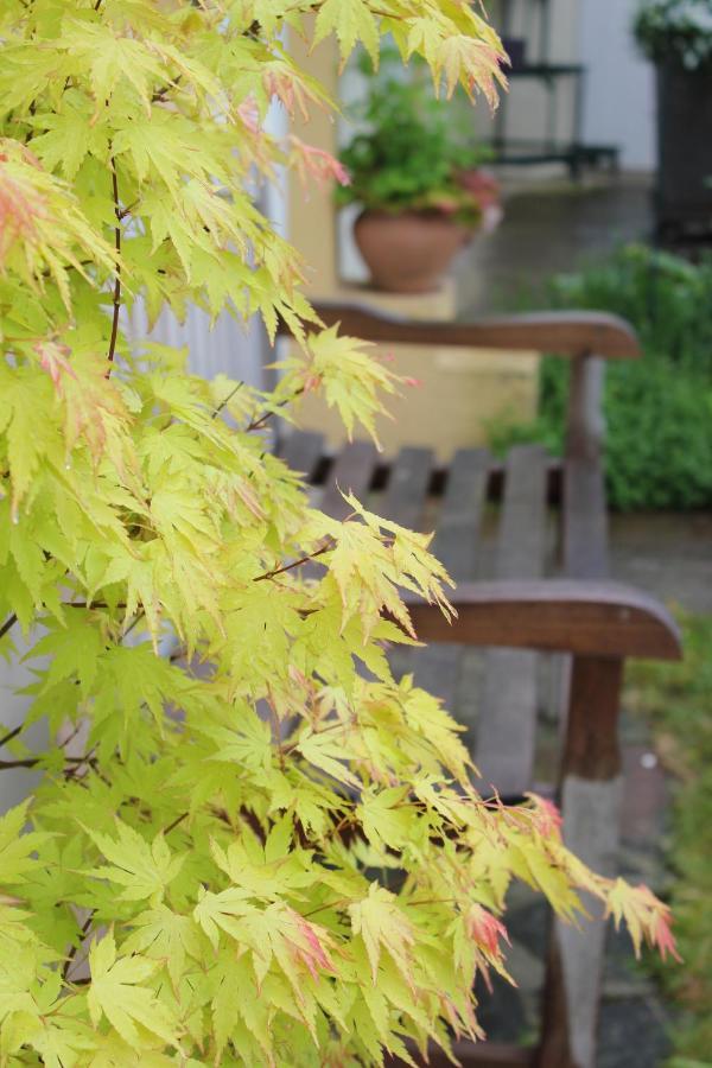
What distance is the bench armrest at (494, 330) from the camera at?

12.7 ft

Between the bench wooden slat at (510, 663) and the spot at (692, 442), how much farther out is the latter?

5.3 ft

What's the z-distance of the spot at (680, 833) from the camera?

12.3 ft

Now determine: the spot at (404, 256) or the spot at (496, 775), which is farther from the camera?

The spot at (404, 256)

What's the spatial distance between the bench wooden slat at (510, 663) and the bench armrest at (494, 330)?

2.6 ft

